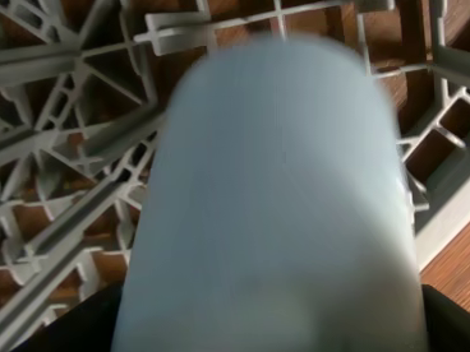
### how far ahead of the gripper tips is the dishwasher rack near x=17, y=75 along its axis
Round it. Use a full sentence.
Along the tool axis, the dishwasher rack near x=17, y=75 sits beyond the tool tip by 15 centimeters.

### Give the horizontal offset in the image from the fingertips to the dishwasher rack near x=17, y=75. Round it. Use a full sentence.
Centering the tool tip on the dishwasher rack near x=17, y=75 calls for a sideways translation of 14 centimeters to the left.

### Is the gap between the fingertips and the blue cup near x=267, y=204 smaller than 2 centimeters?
No.

